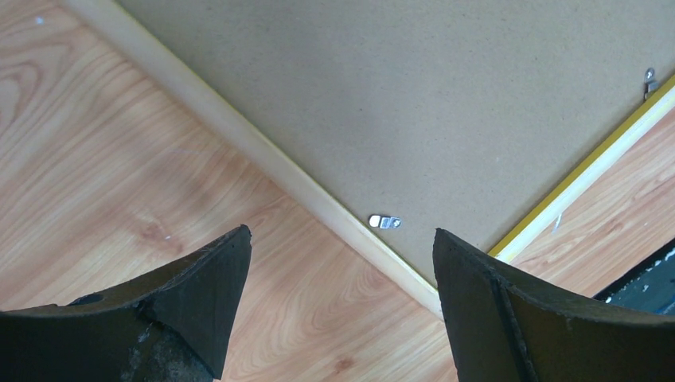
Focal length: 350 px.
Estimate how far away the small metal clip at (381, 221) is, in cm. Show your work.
Actual size ≈ 2.4 cm
Edges: (368, 220), (401, 224)
Size in pixels = √((401 - 368)² + (224 - 220)²) = 33 px
Depth = focal length × actual size / size in pixels = 350 × 2.4 / 33 = 25.5 cm
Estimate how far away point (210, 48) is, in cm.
17.5
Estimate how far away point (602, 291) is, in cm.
32.0
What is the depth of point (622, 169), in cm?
27.2
